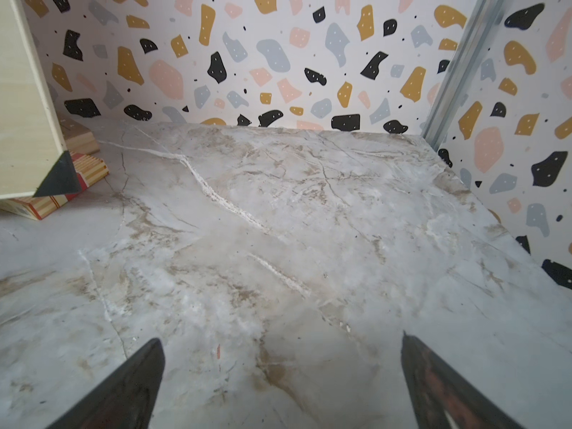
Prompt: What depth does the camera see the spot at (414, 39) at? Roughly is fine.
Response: 15in.

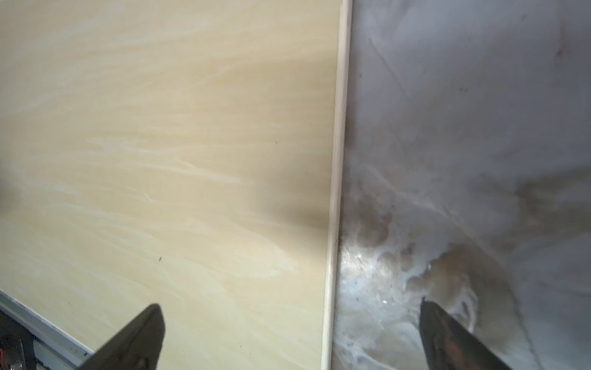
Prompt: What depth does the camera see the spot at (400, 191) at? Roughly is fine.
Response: 5in.

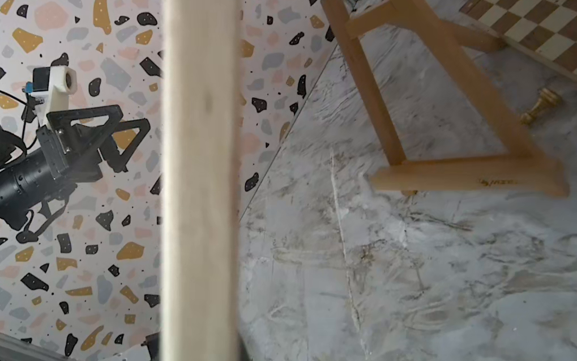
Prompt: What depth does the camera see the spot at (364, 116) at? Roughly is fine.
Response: 27in.

